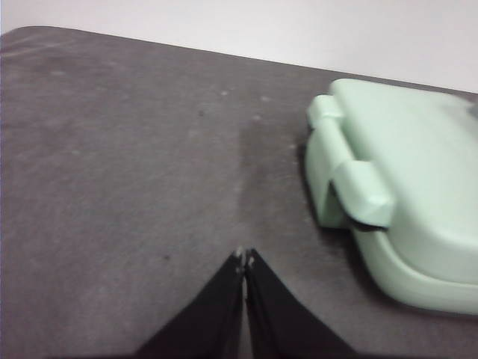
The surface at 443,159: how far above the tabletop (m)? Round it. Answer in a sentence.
The surface at 443,159 is 0.09 meters above the tabletop.
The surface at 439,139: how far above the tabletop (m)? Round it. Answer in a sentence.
The surface at 439,139 is 0.09 meters above the tabletop.
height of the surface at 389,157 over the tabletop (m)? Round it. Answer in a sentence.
Measured up from the tabletop, the surface at 389,157 is at 0.09 meters.
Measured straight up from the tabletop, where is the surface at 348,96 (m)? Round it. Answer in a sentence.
The surface at 348,96 is 0.09 meters above the tabletop.
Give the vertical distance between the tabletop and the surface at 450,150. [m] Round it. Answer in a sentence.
Relative to the tabletop, the height of the surface at 450,150 is 0.09 meters.
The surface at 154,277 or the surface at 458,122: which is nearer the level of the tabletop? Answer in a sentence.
Of the surface at 154,277 and the surface at 458,122, the surface at 154,277 is lower.
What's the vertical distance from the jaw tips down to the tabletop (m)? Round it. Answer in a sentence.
The fingertips are 0.11 meters off the tabletop.
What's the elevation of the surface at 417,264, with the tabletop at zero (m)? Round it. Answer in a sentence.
Relative to the tabletop, the height of the surface at 417,264 is 0.06 meters.
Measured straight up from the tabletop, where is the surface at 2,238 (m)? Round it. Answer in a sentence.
Relative to the tabletop, the height of the surface at 2,238 is 0.00 meters.
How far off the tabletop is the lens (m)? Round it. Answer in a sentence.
The camera is 0.20 meters above the tabletop.
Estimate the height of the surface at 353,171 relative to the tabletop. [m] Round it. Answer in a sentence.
Measured up from the tabletop, the surface at 353,171 is at 0.08 meters.
